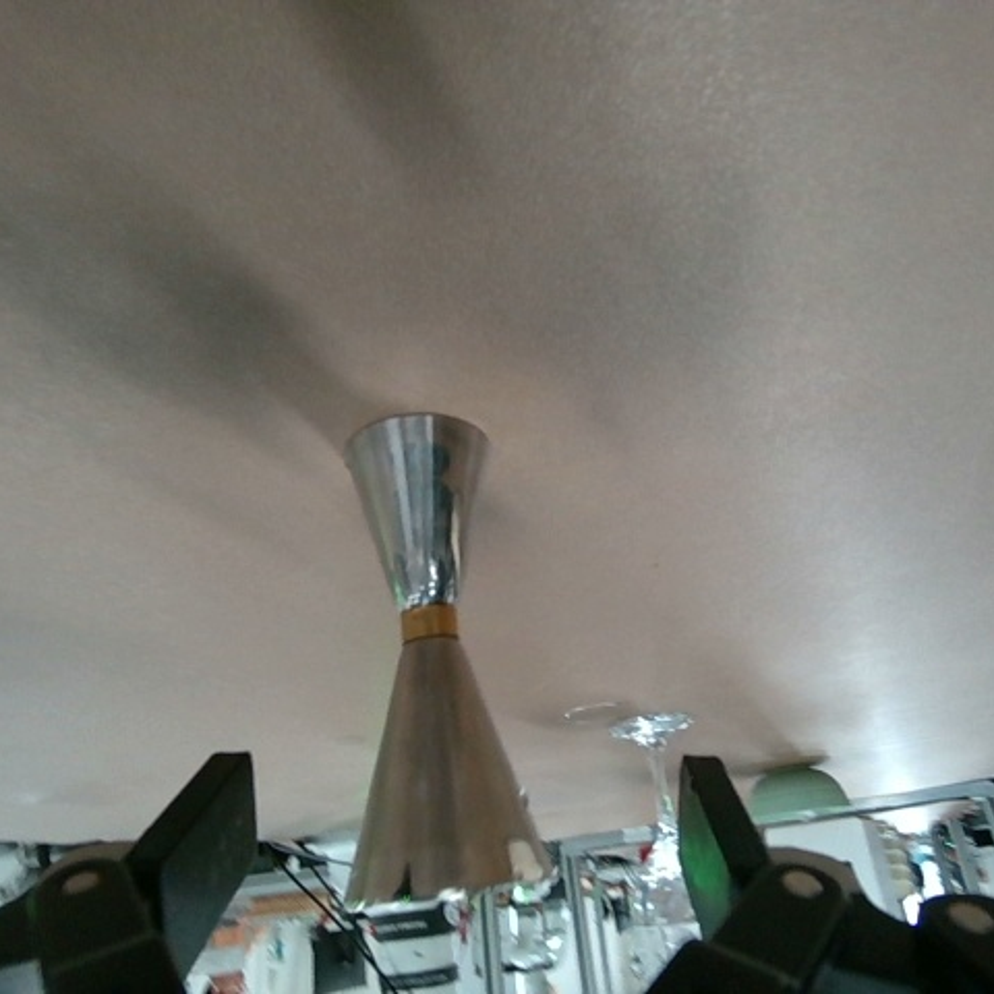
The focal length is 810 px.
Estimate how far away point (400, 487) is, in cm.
21.9
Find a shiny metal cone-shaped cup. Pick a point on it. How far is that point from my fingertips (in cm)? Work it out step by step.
Where the fingertips would meet: at (465, 809), depth ~ 16.4 cm
Shiny metal cone-shaped cup: at (448, 827), depth ~ 17.0 cm
Forward = object depth - fingertip depth = 17.0 - 16.4 = 0.6 cm
Right of the fingertips ~ -0.4 cm
Down from the fingertips ~ 0.6 cm
Straight-line distance = sqrt(forward**2 + right**2 + down**2) = sqrt(0.6**2 + (-0.4)**2 + 0.6**2) = 0.9 cm
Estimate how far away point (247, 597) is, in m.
0.313
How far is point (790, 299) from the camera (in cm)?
18.4
